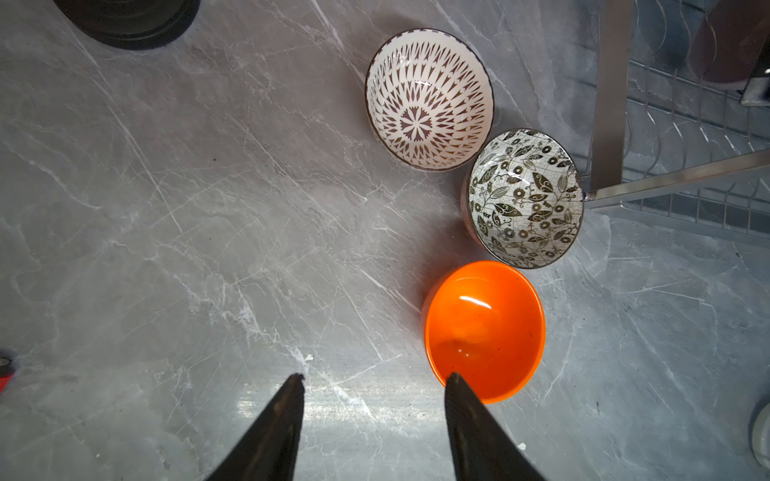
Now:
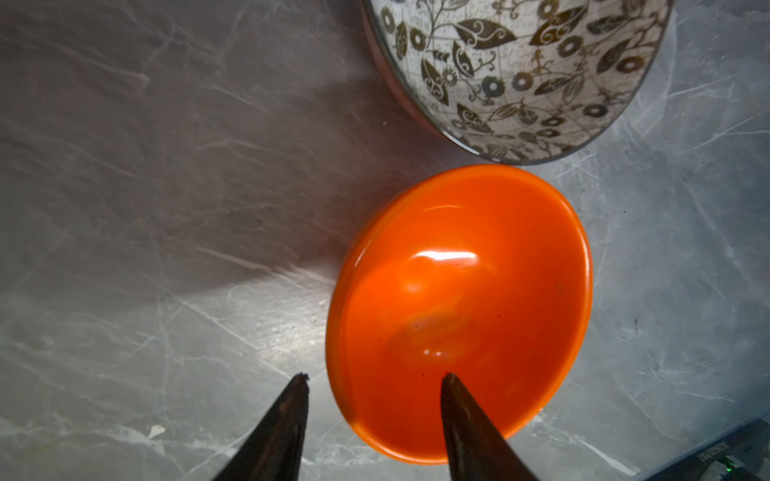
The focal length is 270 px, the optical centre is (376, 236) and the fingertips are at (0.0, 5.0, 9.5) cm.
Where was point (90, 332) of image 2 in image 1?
[306, 294]
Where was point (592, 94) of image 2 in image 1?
[550, 247]
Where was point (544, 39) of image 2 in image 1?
[534, 219]
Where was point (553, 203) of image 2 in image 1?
[528, 288]
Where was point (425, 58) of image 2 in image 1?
[479, 215]
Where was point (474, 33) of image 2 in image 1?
[503, 209]
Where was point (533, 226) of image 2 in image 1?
[518, 297]
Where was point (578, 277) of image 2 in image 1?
[539, 330]
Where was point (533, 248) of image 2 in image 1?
[518, 309]
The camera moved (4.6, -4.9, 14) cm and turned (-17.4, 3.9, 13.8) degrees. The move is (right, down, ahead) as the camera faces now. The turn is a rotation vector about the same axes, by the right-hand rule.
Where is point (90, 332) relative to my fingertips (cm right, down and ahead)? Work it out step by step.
Match in image 1: (306, 294)
Lens distortion: small
Corrected for the turn = (306, 294) rotated by (17.4, -3.9, -13.8) degrees = (294, 229)
Parallax in x = 294 − 90 = 204 px
Pixels from centre = 294 − 376 = -82 px
Depth = (focal length × move right − pixels from centre × move ahead) / parallax = (270 × 4.6 − (-82) × 14) / 204 = (1242 − (-1148)) / 204 = 2390 / 204 = 11.7 cm
Right of the camera ≈ -12.4 cm
Down from the camera ≈ 3.9 cm
From the fingertips = (right, down, depth) − fingertips = (-12.4, 3.9, 11.7) − (0.0, 5.0, 9.5) = (-12.4, -1.1, 2.2) cm
Would closing now pinch that exact spot? no
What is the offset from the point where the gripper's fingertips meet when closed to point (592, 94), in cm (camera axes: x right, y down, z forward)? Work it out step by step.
Match in image 1: (550, 247)
Lens distortion: small
Corrected for the turn = (550, 247) rotated by (17.4, -3.9, -13.8) degrees = (522, 124)
Parallax in x = 522 − 592 = -70 px
Pixels from centre = 522 − 376 = 146 px
Depth = (focal length × move right − pixels from centre × move ahead) / parallax = (270 × 4.6 − 146 × 14) / (-70) = (1242 − 2044) / (-70) = -802 / (-70) = 11.5 cm
Right of the camera ≈ 9.3 cm
Down from the camera ≈ -5.6 cm
From the fingertips = (right, down, depth) − fingertips = (9.3, -5.6, 11.5) − (0.0, 5.0, 9.5) = (9.3, -10.6, 2.0) cm
Would closing now pinch that exact spot? no
